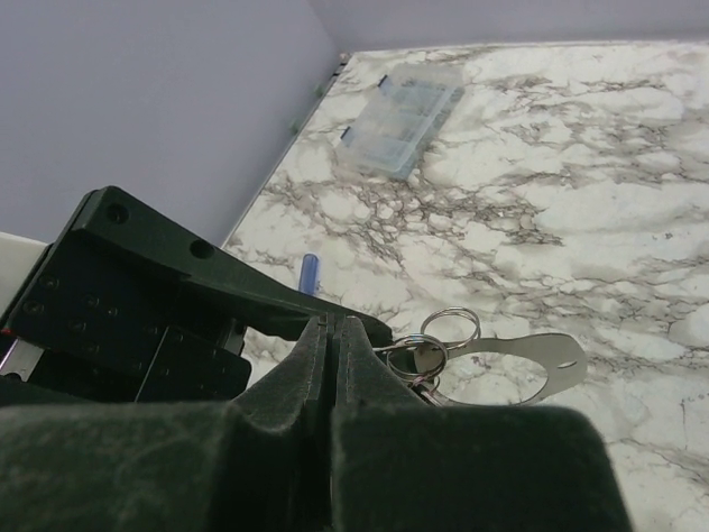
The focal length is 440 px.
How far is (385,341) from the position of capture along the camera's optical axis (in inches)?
6.85

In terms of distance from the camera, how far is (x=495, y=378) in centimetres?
47.9

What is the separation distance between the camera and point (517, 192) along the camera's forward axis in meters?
0.577

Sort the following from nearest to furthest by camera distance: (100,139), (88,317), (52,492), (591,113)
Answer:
(52,492) < (88,317) < (591,113) < (100,139)

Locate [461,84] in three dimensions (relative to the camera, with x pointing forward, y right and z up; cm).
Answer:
(69.8, 17.0, 28.8)

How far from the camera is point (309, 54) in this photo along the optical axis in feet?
3.013

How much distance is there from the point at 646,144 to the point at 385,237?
1.143 feet

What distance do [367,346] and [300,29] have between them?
36.48 inches

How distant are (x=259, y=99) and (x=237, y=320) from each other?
74.8 cm

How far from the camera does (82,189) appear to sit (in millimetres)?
671

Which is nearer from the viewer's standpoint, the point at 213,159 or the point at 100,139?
the point at 100,139

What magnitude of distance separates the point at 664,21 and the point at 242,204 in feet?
2.423

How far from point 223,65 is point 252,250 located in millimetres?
337

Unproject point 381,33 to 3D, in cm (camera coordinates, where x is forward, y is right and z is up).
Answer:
(85.7, 5.4, 45.5)

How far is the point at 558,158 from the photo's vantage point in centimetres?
57.3

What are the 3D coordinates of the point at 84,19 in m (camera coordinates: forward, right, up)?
(0.618, -0.380, 0.347)

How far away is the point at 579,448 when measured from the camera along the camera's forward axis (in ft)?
0.100

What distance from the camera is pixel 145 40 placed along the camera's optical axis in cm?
68.2

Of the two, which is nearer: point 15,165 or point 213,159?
point 15,165

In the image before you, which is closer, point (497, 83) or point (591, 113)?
point (591, 113)

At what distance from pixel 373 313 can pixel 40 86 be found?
550 mm

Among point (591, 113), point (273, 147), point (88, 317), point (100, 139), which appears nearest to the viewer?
point (88, 317)

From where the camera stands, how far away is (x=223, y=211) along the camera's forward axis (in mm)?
867
